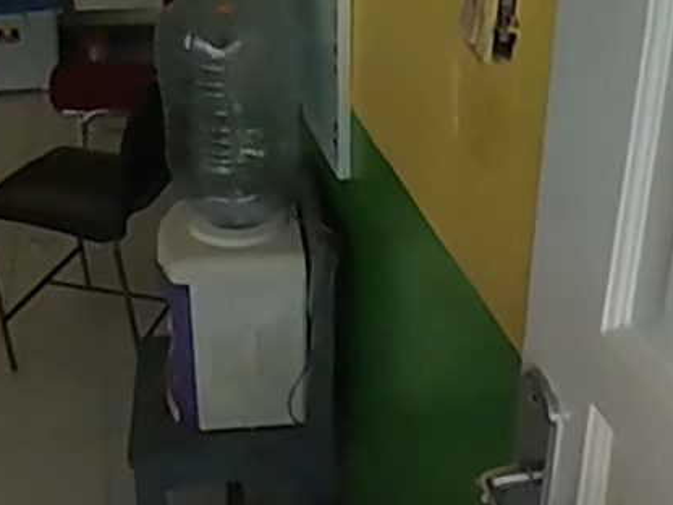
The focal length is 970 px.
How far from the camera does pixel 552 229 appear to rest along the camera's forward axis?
63.3cm

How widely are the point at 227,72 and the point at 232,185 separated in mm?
210

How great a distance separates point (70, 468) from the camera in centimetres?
215.5

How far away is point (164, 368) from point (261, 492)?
12.45 inches

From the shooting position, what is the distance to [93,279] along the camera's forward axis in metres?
2.823

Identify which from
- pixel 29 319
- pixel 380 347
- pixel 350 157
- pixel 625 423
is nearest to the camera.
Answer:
pixel 625 423

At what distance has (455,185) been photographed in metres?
1.128

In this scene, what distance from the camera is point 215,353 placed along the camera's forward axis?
5.761 feet

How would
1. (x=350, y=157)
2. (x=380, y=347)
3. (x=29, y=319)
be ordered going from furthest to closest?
(x=29, y=319)
(x=380, y=347)
(x=350, y=157)

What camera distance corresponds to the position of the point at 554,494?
67.4cm

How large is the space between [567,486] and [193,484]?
1.336 m

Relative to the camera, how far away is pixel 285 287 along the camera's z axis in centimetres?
172.0

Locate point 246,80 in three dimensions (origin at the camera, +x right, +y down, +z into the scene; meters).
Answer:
(-0.151, -0.289, 1.619)

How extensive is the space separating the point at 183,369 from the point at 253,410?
0.154 meters

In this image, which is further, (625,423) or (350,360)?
(350,360)

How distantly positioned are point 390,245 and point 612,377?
1.089 meters

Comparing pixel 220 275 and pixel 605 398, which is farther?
pixel 220 275

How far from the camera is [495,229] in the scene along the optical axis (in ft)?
3.416

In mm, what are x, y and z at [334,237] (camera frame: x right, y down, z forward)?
(-5, -26, 1650)

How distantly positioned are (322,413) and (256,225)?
39.0 cm

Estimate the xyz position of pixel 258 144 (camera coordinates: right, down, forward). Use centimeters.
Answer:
(-13.7, -18.8, 168.7)

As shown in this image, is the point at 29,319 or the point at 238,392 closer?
the point at 238,392

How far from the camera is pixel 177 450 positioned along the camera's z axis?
1.838 metres
